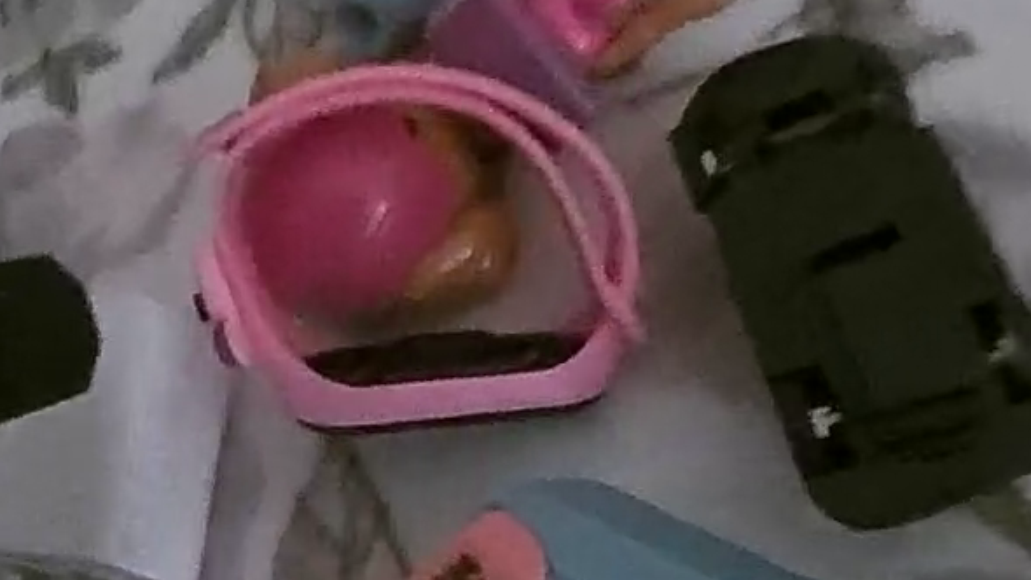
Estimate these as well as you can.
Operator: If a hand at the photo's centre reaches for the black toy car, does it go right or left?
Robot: right
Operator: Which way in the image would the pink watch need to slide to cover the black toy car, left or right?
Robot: right
